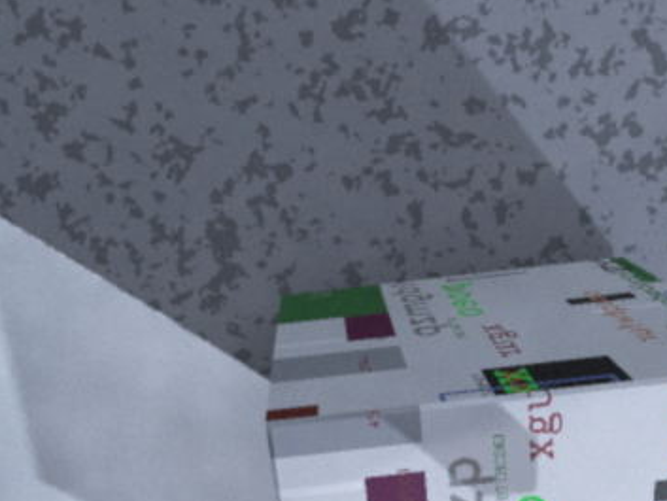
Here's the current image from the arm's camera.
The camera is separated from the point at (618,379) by 11.9 cm.
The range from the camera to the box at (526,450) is 11.9 cm.
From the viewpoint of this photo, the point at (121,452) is 19.5 cm away.
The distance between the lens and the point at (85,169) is 17.8 cm.
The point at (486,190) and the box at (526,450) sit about 8.0 cm from each other.
